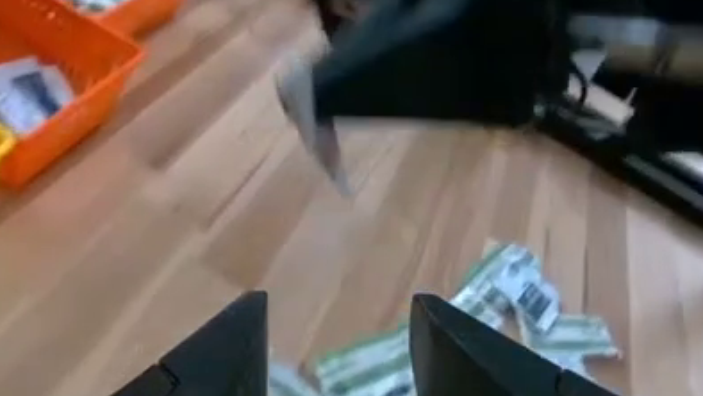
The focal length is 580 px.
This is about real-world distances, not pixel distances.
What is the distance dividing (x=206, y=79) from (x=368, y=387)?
0.270 metres

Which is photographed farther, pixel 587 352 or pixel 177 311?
pixel 587 352

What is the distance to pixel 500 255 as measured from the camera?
0.459 m

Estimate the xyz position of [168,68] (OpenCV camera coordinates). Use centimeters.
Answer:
(-14.3, -10.1, 44.4)

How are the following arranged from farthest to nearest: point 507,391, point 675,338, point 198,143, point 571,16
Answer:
point 675,338
point 198,143
point 571,16
point 507,391

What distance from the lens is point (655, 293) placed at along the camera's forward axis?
20.76 inches

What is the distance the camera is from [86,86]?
1.223 feet

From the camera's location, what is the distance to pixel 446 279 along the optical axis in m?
0.422

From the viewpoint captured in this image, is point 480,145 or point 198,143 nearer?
point 198,143

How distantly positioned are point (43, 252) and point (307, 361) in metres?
0.158

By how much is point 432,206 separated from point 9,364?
1.056 feet

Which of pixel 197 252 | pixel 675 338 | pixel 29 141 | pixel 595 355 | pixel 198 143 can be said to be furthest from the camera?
pixel 675 338

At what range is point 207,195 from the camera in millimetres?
375

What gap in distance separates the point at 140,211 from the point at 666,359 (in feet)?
1.357

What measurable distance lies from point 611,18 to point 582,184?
445 millimetres

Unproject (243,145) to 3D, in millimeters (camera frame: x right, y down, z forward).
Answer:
(-80, -38, 422)

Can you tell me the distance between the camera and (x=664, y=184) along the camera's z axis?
638 mm

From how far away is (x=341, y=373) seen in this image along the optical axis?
1.069ft

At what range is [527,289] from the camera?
17.53 inches

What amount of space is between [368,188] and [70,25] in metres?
0.237

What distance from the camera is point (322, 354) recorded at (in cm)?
33.2

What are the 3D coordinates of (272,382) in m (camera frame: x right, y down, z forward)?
(-0.043, 0.100, 0.305)

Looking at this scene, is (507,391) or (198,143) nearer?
(507,391)
